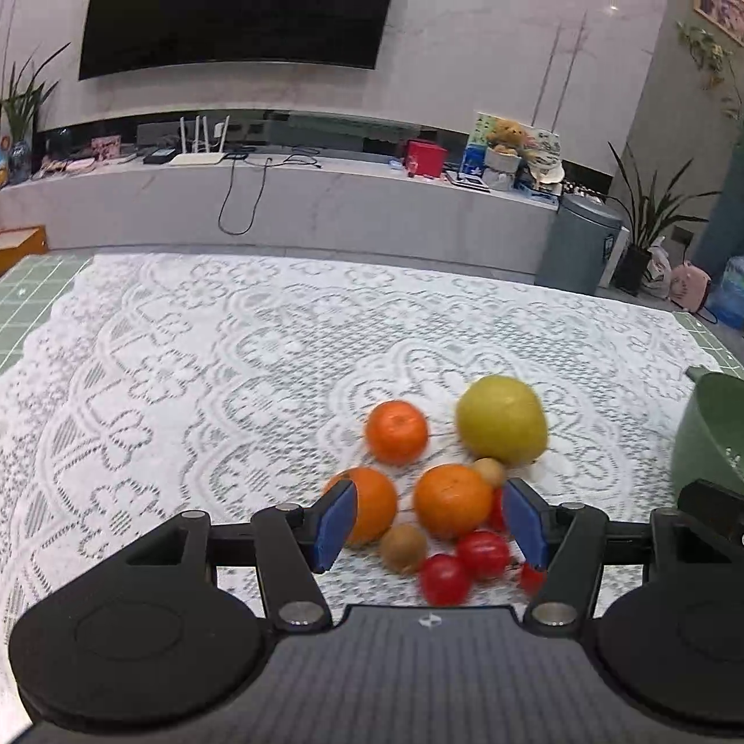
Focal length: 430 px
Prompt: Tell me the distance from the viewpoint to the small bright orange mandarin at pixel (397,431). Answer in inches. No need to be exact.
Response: About 11 inches

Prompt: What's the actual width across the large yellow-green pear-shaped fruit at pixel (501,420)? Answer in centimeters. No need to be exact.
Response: About 6 centimeters

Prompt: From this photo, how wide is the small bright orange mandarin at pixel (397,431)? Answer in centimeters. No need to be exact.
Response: About 4 centimeters

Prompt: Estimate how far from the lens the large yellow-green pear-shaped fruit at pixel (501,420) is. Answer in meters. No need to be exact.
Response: About 0.28 meters

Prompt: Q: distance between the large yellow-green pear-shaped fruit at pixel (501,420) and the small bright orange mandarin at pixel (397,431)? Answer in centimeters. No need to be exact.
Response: About 7 centimeters

